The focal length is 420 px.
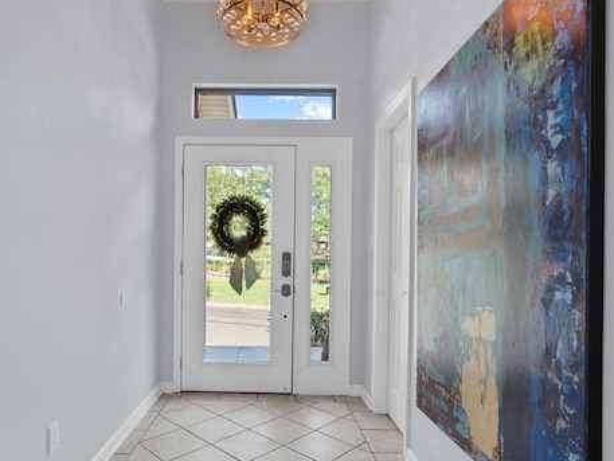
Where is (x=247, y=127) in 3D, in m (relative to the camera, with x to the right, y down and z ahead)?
(-0.51, -0.87, 3.59)

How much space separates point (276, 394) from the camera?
3.51m

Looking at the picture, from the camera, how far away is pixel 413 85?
8.10ft

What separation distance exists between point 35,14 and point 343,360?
3.09 meters

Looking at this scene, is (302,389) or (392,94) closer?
(392,94)

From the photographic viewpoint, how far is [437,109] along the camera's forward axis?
2.07 m

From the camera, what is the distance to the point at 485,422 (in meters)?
1.54

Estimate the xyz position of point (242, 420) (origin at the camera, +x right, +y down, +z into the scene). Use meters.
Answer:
(-0.47, 1.36, 2.93)

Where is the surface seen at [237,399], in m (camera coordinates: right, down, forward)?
(-0.57, 1.38, 3.33)

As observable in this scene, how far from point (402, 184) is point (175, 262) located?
6.30ft

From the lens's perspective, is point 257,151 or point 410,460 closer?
point 410,460

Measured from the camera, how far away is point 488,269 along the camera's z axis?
1544 millimetres

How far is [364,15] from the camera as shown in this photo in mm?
3749

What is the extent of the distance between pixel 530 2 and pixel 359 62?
2486mm

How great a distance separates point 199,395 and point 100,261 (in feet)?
5.52

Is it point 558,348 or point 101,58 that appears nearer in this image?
point 558,348

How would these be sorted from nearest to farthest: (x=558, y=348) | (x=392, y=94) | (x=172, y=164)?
(x=558, y=348)
(x=392, y=94)
(x=172, y=164)

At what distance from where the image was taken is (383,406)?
318cm

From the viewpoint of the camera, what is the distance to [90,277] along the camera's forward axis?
211cm

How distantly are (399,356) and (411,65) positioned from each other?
1881mm

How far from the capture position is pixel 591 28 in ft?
3.56

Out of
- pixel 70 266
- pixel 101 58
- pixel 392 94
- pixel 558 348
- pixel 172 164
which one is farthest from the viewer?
pixel 172 164

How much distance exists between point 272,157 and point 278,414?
6.73 ft
